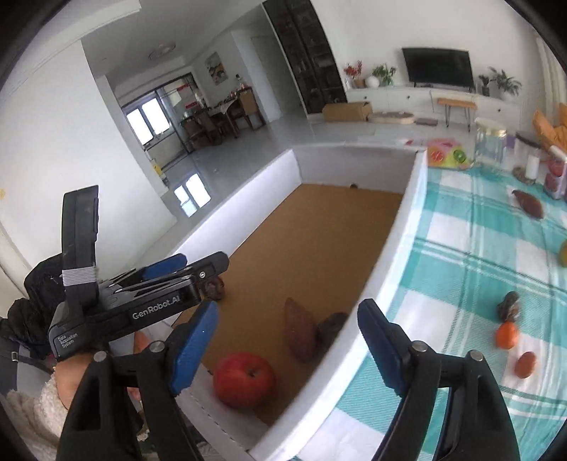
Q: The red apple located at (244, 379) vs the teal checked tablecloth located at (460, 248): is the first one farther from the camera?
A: no
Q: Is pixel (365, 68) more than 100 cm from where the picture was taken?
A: yes
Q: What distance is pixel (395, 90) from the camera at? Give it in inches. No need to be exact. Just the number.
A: 75
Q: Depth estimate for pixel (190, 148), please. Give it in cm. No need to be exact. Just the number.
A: 446
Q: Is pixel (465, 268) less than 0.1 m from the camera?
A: no
